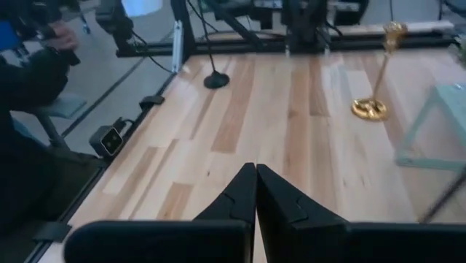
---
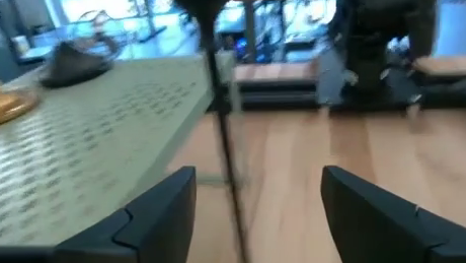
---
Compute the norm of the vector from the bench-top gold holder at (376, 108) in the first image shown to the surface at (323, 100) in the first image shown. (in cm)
9.9cm

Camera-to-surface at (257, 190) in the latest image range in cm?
34.8cm

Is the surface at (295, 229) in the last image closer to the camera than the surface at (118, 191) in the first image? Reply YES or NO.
YES

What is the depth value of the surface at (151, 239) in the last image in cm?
6.6cm

